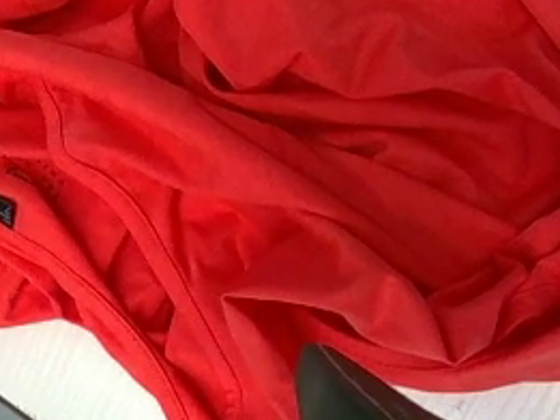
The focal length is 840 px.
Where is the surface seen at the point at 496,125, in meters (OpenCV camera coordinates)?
(0.083, -0.033, 0.354)

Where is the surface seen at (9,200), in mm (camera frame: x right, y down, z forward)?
(-122, -5, 366)

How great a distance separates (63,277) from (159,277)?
44 millimetres

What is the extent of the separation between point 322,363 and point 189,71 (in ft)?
0.822

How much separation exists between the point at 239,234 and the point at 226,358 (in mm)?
58

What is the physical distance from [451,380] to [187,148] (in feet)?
0.452

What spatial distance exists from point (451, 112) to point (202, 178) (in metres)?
0.102

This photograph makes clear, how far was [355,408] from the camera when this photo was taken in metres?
0.117

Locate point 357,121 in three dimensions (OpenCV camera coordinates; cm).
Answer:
(3.0, -3.6, 35.8)

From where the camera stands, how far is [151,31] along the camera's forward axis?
37.9 cm

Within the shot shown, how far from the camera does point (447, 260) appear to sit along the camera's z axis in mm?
349

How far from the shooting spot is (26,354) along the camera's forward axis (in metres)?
0.424

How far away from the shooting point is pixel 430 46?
0.355m

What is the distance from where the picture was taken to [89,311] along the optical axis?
0.377 meters

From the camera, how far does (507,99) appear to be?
0.349 meters

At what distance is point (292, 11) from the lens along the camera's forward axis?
1.149 feet

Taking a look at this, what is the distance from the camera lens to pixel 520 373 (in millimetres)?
333

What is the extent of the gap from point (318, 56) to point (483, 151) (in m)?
0.076
